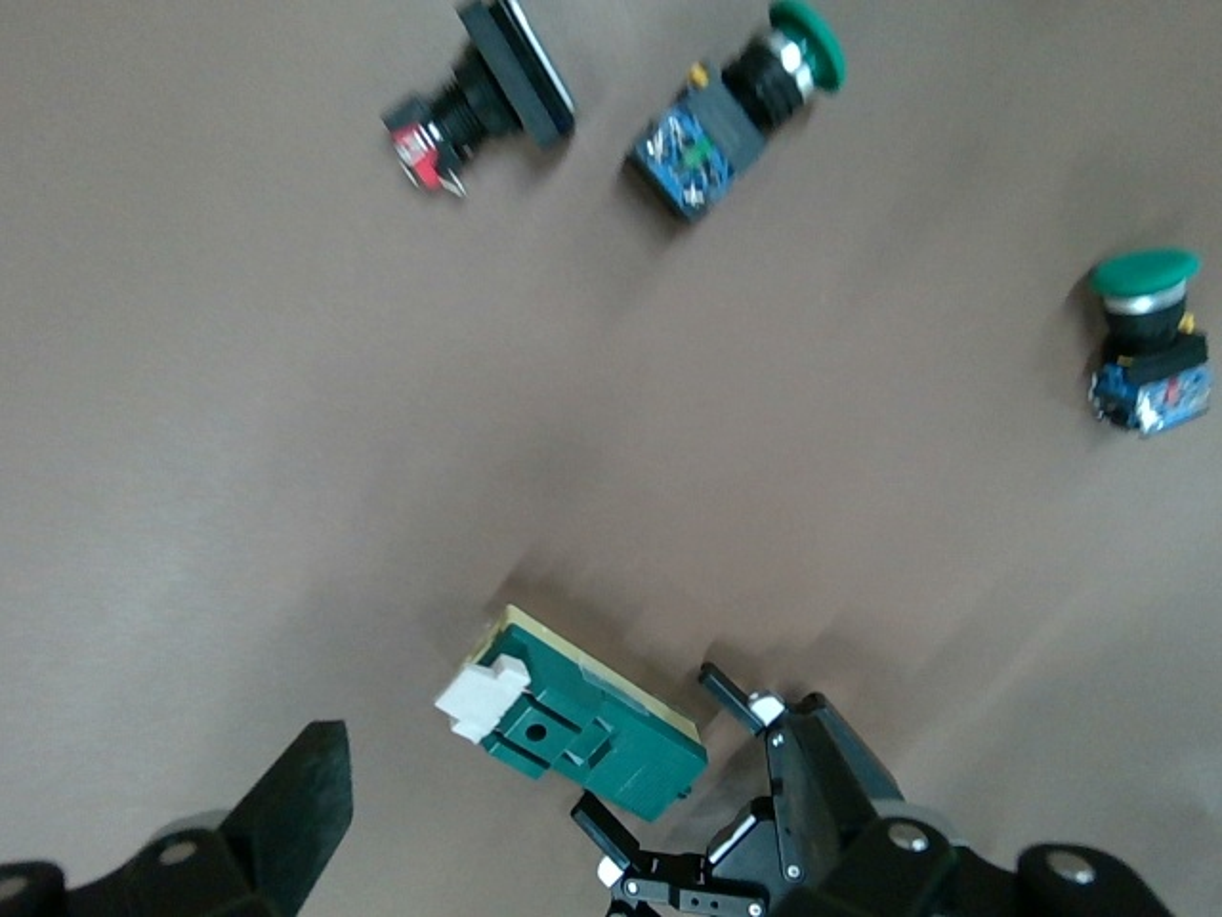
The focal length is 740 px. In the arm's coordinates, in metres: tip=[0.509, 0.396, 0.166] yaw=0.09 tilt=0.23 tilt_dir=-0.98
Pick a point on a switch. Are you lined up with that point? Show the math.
Switch: pixel (583, 726)
Spot straight below the gripper: (542, 478)
Gap right in the picture ~ 0.010 m
Gap up in the picture ~ -0.095 m
Picture right, in the arm's axes = (cos(yaw), sin(yaw)) = (cos(0.09), sin(0.09)) = (0.996, 0.090)
Picture up, in the arm's axes = (-sin(yaw), cos(yaw)) = (-0.090, 0.996)
Move = gap right * picture right + gap up * picture up = 0.010 * (0.996, 0.090) + (-0.095) * (-0.090, 0.996) = (0.019, -0.094) m
Goal = tip + move = (0.509, 0.396) + (0.019, -0.094) = (0.528, 0.302) m
Distance to move = sqrt(0.019**2 + (-0.094)**2) = 0.096 m
Lined up (within 0.02 m)? 0.096 >= 0.02, so no
